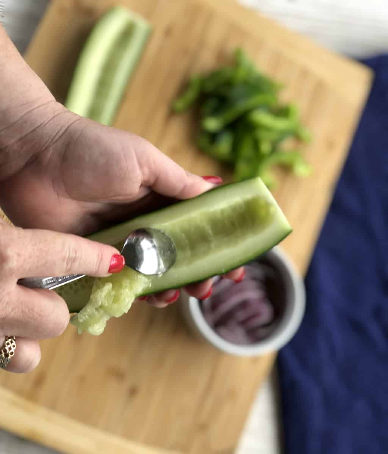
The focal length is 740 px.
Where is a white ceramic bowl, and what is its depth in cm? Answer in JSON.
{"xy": [283, 319], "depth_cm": 59.1}
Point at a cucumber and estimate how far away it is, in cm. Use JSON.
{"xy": [196, 243], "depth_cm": 49.6}
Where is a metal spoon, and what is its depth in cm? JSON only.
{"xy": [135, 254], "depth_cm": 46.4}
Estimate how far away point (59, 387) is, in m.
0.590
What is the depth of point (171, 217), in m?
0.494
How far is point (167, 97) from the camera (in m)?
0.659
